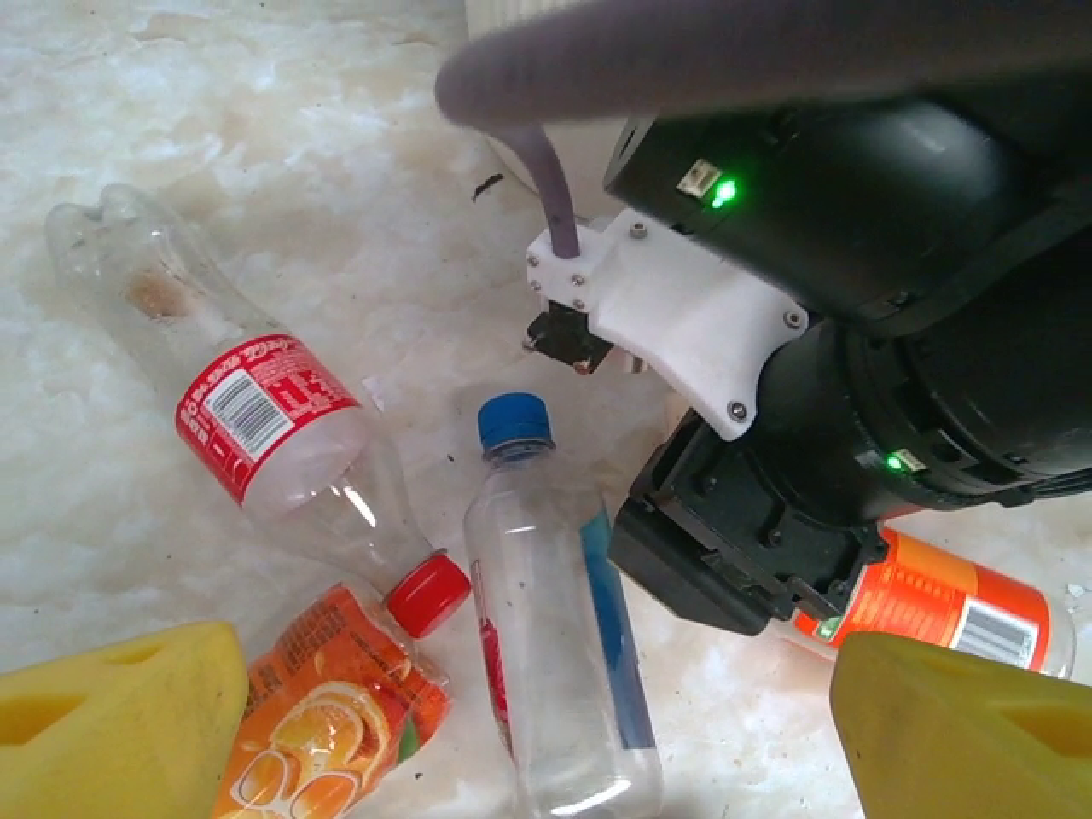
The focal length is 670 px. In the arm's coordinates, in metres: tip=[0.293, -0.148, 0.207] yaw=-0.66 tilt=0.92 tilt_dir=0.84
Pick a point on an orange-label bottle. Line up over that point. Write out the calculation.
Orange-label bottle: pixel (935, 603)
Spot straight below the gripper: (490, 718)
Offset right in the picture ≈ 0.154 m
Offset up in the picture ≈ 0.037 m
Picture right, in the arm's axes = (cos(yaw), sin(yaw)) = (cos(-0.66), sin(-0.66)) = (0.790, -0.613)
Picture up, in the arm's axes = (-sin(yaw), cos(yaw)) = (0.613, 0.790)
Move = offset right * picture right + offset up * picture up = 0.154 * (0.790, -0.613) + 0.037 * (0.613, 0.790) = (0.144, -0.065) m
Goal = tip + move = (0.293, -0.148) + (0.144, -0.065) = (0.437, -0.213) m
Length of the move = sqrt(0.144^2 + (-0.065)^2) = 0.158 m
Lined up before moving (within 0.02 m)? 0.158 >= 0.02, so no
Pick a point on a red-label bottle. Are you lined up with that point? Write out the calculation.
Red-label bottle: pixel (256, 410)
Spot straight below the gripper: (490, 718)
Offset right in the picture ≈ -0.093 m
Offset up in the picture ≈ 0.101 m
Picture right, in the arm's axes = (cos(yaw), sin(yaw)) = (cos(-0.66), sin(-0.66)) = (0.790, -0.613)
Picture up, in the arm's axes = (-sin(yaw), cos(yaw)) = (0.613, 0.790)
Move = offset right * picture right + offset up * picture up = -0.093 * (0.790, -0.613) + 0.101 * (0.613, 0.790) = (-0.012, 0.137) m
Goal = tip + move = (0.293, -0.148) + (-0.012, 0.137) = (0.281, -0.011) m
Length of the move = sqrt((-0.012)^2 + 0.137^2) = 0.138 m
Lined up (within 0.02 m)? 0.138 >= 0.02, so no
